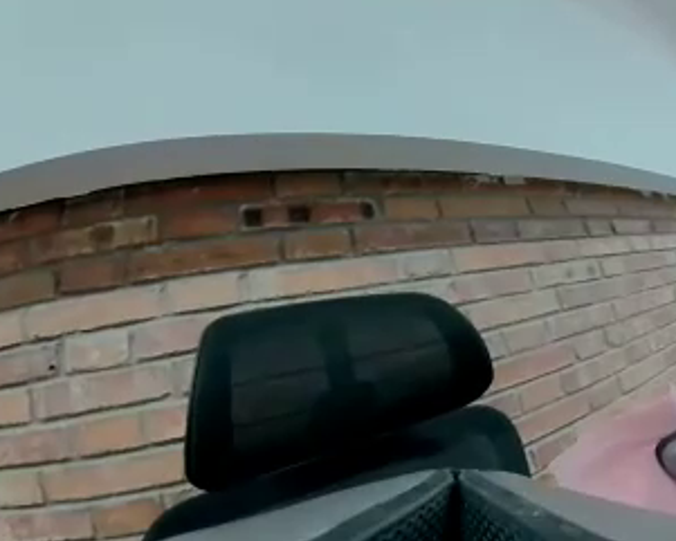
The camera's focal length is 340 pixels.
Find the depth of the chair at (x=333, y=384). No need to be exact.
About 37 cm.
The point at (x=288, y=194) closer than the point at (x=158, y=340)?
No.
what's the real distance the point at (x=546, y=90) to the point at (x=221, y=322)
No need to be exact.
About 79 cm.
